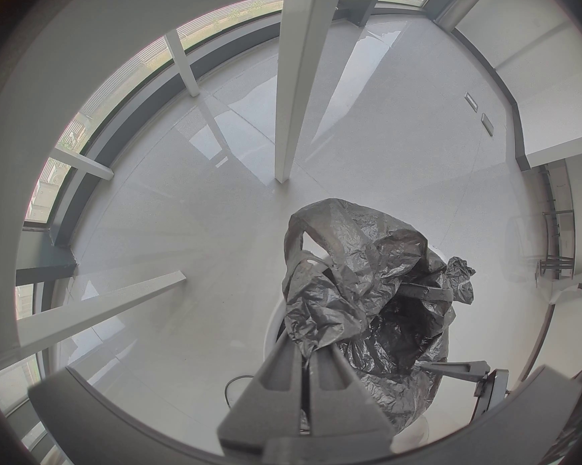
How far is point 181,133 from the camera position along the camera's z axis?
0.38 m

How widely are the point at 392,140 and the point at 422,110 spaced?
0.26 meters

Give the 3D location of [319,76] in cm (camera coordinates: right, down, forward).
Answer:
(8.2, -49.2, 42.5)

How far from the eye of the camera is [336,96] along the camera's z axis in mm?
426

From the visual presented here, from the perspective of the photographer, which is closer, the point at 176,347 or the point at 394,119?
the point at 176,347

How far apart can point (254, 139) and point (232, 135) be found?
0.06 m

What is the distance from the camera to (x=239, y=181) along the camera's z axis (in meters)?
0.39

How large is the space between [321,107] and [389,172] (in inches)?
10.51

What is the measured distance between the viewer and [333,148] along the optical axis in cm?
41.6

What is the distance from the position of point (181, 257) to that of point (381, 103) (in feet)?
2.41

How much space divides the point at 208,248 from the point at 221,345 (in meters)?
0.24

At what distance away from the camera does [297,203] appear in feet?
1.32

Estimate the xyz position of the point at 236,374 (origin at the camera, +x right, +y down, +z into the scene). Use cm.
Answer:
(-14.9, 37.5, 36.7)

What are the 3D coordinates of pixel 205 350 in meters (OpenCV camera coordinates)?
(-0.221, 0.298, 0.363)

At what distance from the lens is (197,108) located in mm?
384

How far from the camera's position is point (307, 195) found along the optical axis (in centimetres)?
40.4

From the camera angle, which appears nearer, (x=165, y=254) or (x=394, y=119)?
(x=165, y=254)

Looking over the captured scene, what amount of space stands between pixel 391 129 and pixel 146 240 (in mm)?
756

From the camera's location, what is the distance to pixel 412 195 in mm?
434

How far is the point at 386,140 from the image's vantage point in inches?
17.09
